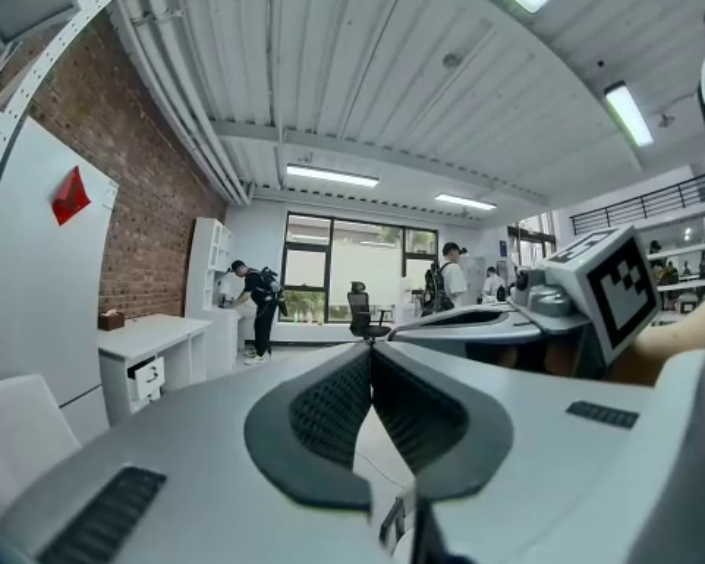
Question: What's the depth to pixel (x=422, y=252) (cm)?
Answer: 496.2 cm

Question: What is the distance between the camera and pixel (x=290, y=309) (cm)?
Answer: 441.8 cm

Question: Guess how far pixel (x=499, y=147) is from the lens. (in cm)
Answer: 215.9 cm

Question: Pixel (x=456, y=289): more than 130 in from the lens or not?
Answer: no

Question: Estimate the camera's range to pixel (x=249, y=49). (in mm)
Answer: 1077 mm

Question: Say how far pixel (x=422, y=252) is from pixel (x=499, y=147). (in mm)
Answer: 2998 mm

